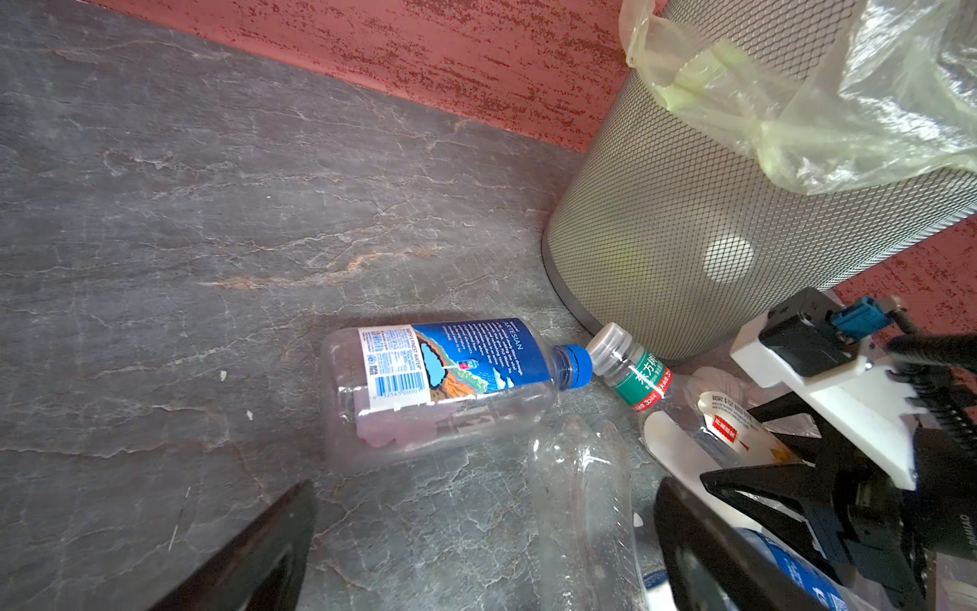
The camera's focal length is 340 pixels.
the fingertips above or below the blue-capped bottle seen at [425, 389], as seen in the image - below
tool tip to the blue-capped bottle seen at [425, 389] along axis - 8 centimeters
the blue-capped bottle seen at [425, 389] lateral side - left
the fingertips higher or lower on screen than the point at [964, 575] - higher
